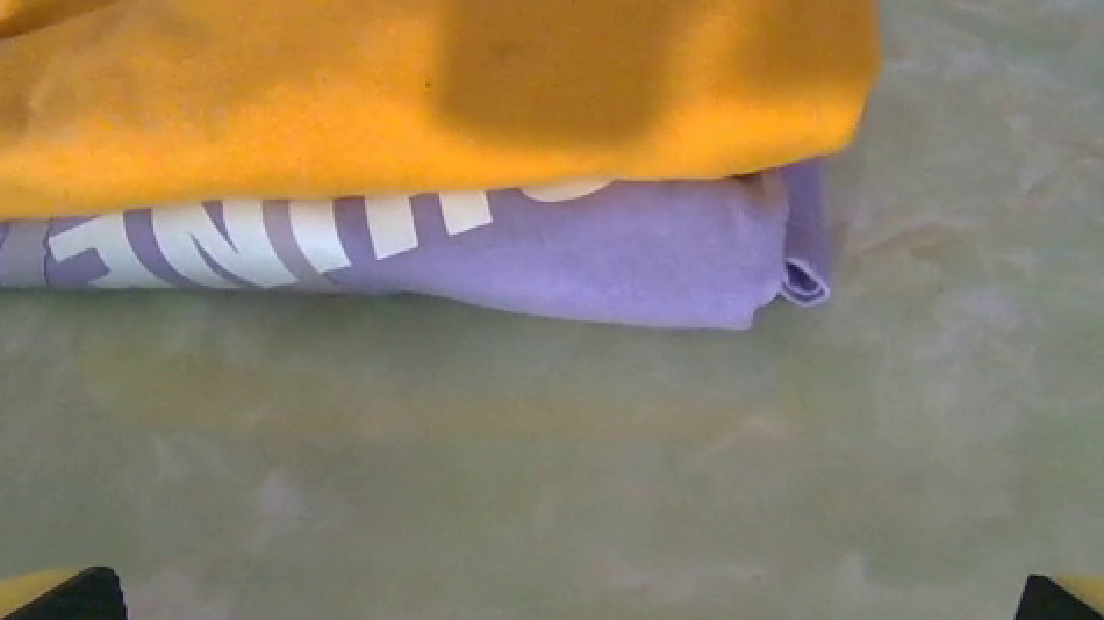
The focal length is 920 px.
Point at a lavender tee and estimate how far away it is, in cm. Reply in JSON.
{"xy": [507, 244], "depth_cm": 19.5}
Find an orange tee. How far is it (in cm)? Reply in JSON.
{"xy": [414, 24], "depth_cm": 17.7}
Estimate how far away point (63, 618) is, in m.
0.088
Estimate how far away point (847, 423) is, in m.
0.189
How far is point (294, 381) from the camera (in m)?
0.211
